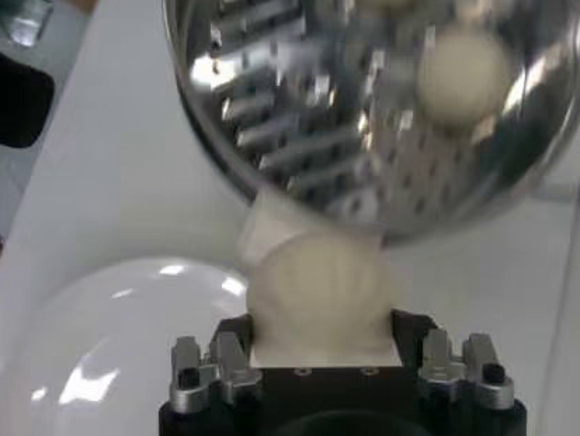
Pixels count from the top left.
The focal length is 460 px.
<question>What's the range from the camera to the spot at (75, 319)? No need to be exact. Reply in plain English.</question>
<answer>Relative to the camera, the spot at (75, 319) sits at a depth of 45 cm.</answer>
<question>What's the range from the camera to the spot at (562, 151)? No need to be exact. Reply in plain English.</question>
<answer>Relative to the camera, the spot at (562, 151) sits at a depth of 30 cm.</answer>
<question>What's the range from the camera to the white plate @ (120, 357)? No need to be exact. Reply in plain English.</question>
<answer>Relative to the camera, the white plate @ (120, 357) sits at a depth of 46 cm.</answer>
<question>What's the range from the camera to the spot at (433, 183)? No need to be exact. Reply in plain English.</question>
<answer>Relative to the camera, the spot at (433, 183) sits at a depth of 37 cm.</answer>
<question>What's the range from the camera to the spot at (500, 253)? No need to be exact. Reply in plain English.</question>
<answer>Relative to the camera, the spot at (500, 253) sits at a depth of 52 cm.</answer>
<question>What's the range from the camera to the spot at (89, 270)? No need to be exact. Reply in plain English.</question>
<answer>Relative to the camera, the spot at (89, 270) sits at a depth of 47 cm.</answer>
